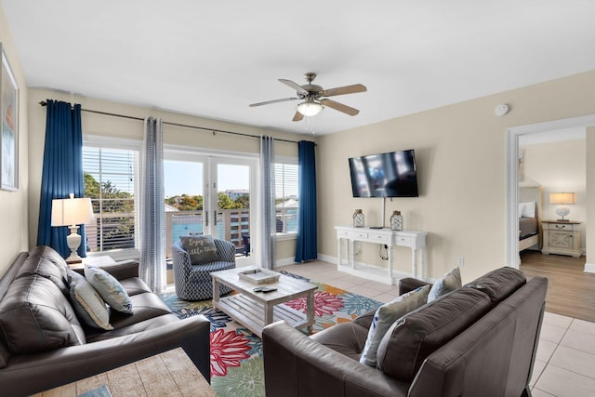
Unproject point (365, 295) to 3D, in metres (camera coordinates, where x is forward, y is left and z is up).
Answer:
(3.99, -0.89, -1.26)

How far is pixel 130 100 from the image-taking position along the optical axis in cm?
382

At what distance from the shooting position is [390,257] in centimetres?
440

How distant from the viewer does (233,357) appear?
247 cm

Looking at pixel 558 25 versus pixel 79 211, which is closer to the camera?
pixel 558 25

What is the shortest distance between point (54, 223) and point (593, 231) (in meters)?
7.51

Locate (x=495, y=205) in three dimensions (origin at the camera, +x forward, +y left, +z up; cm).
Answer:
(372, -241, -9)

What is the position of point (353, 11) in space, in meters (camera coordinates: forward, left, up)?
(2.06, -0.38, 1.26)

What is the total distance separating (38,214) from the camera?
332 centimetres

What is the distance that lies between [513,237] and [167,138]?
4572 millimetres

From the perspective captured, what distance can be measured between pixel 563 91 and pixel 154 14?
391 cm

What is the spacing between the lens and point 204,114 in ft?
14.7

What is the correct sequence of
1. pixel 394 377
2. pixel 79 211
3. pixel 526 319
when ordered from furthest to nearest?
pixel 79 211 > pixel 526 319 > pixel 394 377

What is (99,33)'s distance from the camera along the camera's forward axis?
2309 millimetres

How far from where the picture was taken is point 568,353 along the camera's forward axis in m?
2.48

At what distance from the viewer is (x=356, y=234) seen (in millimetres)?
4922

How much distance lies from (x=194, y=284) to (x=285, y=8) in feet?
9.92

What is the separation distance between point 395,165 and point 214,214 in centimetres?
286

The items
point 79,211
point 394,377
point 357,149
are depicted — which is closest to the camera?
point 394,377

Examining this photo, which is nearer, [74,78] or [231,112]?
[74,78]

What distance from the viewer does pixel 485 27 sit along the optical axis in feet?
7.39

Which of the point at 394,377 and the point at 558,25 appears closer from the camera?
the point at 394,377

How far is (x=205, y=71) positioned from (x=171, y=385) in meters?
2.72
